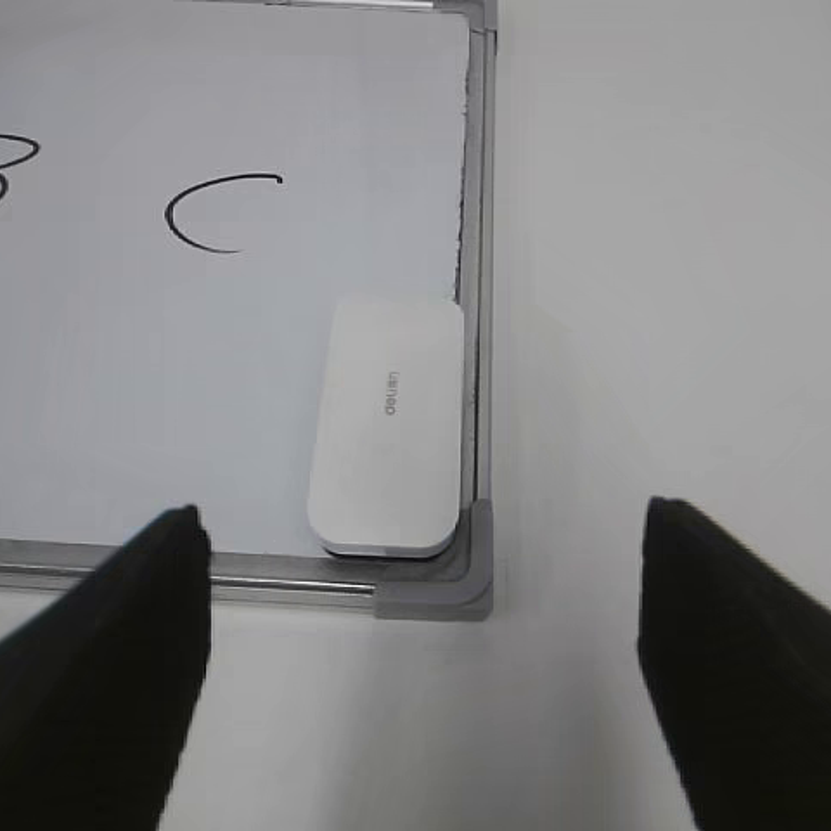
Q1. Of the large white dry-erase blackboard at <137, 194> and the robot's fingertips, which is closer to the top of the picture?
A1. The large white dry-erase blackboard at <137, 194>

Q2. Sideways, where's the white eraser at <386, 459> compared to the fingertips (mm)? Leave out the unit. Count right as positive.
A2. -11

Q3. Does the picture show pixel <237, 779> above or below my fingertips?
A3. Below

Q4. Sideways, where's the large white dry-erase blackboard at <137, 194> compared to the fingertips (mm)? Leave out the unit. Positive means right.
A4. -153

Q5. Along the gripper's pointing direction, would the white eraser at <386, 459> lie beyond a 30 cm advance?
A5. Nope

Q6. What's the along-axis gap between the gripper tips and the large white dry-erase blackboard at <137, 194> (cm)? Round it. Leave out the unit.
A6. 38

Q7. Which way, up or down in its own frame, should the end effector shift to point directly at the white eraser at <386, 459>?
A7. down

